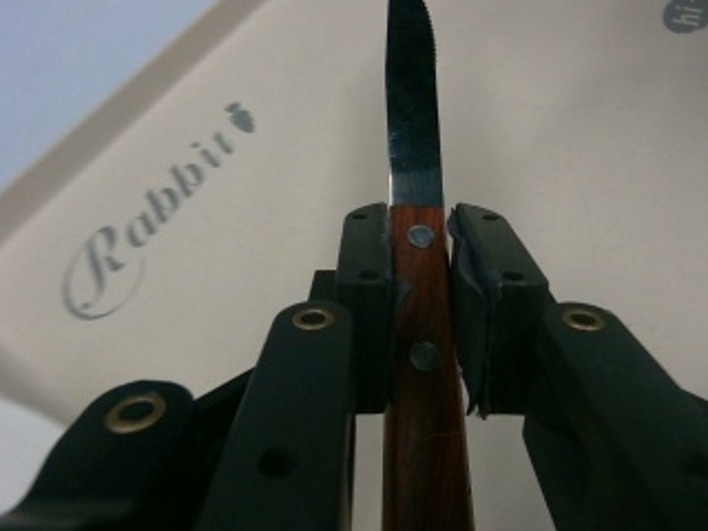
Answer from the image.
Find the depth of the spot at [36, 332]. 16.7 cm
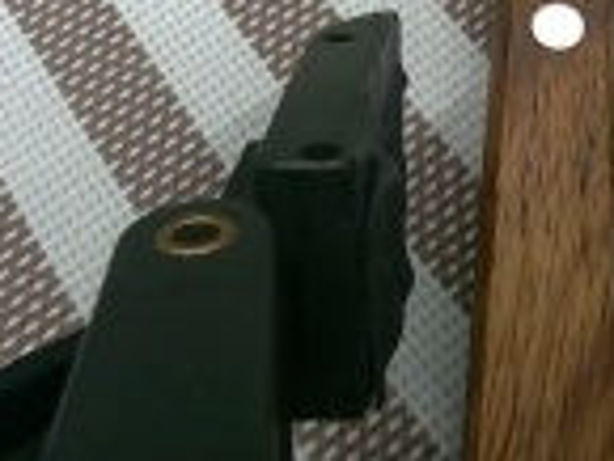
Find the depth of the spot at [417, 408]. 10.1 cm
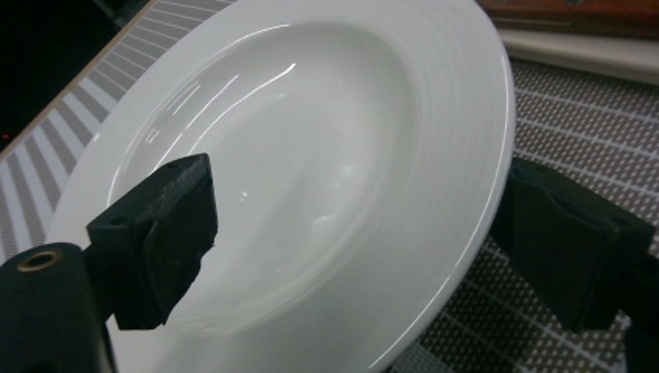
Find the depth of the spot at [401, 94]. 13.1 cm
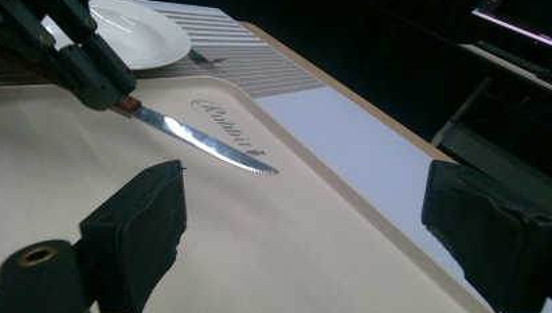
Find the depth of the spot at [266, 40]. 58.5 cm
